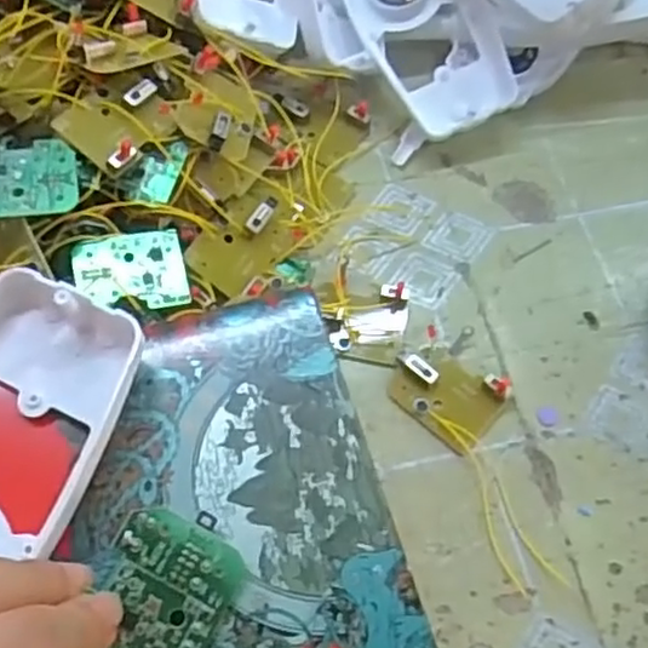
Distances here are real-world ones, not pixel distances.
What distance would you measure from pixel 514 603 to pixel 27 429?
0.19 metres

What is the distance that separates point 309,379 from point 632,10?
0.893 ft

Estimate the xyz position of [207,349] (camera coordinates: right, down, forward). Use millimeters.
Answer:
(-35, 8, 234)

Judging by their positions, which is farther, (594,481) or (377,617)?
(594,481)

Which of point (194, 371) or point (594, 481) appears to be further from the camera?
point (594, 481)

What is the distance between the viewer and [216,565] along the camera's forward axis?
0.20 meters

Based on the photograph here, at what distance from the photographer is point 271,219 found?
1.113ft

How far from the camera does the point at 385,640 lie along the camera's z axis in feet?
0.66

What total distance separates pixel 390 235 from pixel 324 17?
115 mm

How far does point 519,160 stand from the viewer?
15.38 inches

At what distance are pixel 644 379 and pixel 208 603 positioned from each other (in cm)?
22.4

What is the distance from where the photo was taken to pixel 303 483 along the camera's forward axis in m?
0.22

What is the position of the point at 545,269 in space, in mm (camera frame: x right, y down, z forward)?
(101, -25, 364)

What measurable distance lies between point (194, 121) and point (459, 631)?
0.22m

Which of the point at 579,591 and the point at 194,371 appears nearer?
the point at 194,371

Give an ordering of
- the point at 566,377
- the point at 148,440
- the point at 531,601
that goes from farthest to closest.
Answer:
the point at 566,377
the point at 531,601
the point at 148,440

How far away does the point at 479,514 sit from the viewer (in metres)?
0.31

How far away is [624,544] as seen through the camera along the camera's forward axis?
0.31 meters

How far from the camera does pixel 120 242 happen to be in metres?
0.31

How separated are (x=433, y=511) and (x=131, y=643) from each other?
0.15 meters

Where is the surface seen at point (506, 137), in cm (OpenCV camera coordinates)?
(9.0, -9.2, 39.6)

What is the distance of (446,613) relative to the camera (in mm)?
294

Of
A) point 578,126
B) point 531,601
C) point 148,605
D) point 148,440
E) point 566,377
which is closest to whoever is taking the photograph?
point 148,605
